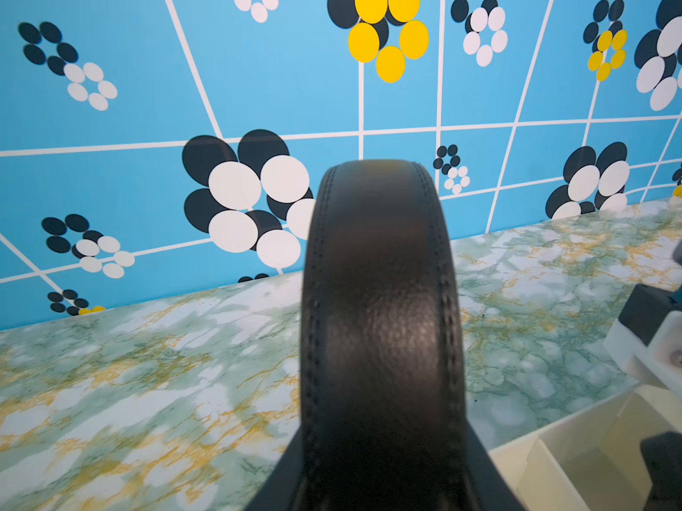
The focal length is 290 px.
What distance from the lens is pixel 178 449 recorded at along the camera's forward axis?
25.3 cm

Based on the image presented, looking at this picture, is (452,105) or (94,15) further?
(452,105)

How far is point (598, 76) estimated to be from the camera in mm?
335

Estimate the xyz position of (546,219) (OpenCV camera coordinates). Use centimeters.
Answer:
(33.9, -5.5, 43.6)

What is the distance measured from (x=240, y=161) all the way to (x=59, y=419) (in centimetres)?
27.1

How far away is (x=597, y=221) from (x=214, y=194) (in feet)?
1.834

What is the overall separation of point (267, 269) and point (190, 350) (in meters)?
0.126

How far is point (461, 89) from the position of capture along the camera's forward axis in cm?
32.8

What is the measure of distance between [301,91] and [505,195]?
315mm

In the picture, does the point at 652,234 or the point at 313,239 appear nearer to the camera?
the point at 313,239

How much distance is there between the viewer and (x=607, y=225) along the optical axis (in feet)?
1.324

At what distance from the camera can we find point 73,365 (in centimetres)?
34.3

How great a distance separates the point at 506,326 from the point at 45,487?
402 mm

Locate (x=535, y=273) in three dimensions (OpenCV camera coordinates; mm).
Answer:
(251, 22, 346)

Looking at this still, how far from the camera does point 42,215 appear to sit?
34.5 centimetres

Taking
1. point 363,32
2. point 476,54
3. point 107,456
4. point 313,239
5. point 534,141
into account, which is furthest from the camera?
point 534,141

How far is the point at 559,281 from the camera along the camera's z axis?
0.329 m

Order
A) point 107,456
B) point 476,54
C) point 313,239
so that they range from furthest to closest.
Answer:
point 476,54 > point 107,456 > point 313,239

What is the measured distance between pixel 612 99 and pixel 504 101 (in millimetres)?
173

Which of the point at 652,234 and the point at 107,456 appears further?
the point at 652,234

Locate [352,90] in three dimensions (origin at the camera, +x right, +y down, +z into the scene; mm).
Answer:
(14, -171, 314)

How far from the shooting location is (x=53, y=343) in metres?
0.373

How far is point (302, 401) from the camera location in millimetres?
64
